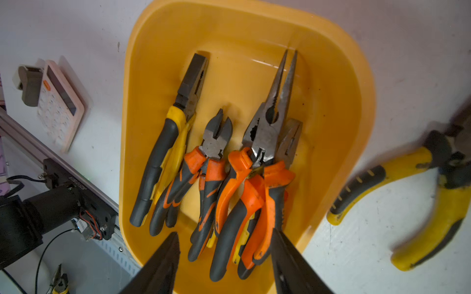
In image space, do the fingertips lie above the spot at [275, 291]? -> Yes
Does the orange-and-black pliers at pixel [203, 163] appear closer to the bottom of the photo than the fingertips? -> No
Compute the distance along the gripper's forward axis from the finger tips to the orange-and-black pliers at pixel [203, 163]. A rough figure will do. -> Around 9cm
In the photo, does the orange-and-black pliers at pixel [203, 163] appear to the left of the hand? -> Yes
